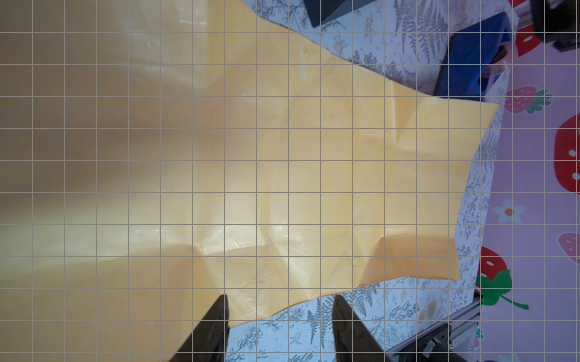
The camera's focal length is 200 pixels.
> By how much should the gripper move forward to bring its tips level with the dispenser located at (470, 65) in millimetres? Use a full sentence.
Moving straight along its axis, the tool tip reaches the level of the dispenser located at (470, 65) after 306 mm.
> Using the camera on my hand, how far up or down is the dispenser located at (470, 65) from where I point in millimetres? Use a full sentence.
The gripper's vertical error to the dispenser located at (470, 65), expressed in its own frame, is 109 mm up.
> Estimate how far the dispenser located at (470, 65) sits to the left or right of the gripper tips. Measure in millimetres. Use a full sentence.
The left-right offset of the dispenser located at (470, 65) with respect to the end effector is 306 mm right.
